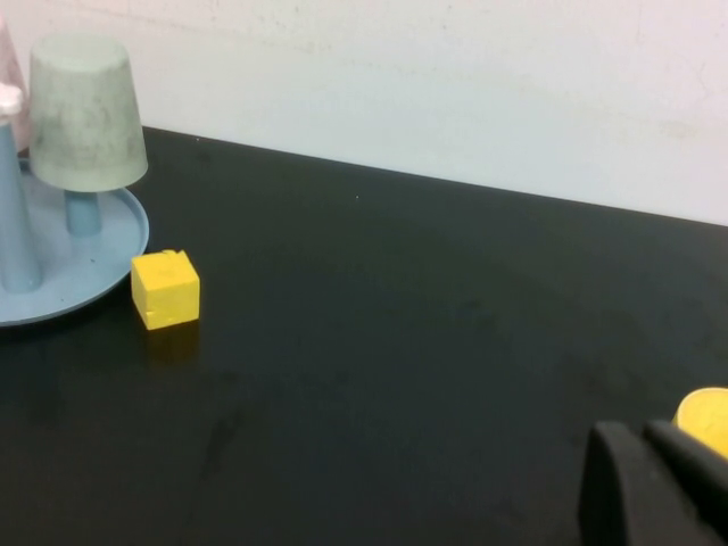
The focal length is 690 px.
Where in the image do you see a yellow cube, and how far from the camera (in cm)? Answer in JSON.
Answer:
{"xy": [165, 290], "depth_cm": 36.2}

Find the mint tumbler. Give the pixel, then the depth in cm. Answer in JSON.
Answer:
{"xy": [85, 112], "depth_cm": 35.0}

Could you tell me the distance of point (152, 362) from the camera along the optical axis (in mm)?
356

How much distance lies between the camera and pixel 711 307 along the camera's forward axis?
488 mm

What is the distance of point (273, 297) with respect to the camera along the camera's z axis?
411 millimetres

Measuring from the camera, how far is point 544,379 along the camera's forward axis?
1.319 feet

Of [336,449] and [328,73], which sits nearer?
[336,449]

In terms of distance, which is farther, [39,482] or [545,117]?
[545,117]

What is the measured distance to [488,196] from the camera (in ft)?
1.794

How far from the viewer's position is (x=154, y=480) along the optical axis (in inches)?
12.08

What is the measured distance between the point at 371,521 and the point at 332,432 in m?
0.050

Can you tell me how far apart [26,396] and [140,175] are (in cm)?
13.5

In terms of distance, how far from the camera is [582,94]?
20.12 inches

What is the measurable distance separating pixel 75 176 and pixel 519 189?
344 millimetres

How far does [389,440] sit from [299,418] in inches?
1.84

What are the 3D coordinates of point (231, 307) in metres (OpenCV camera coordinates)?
(-0.071, 0.016, 0.397)

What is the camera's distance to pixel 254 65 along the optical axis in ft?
1.641

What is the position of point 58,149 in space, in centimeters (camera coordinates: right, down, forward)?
(-15.4, -6.9, 36.1)
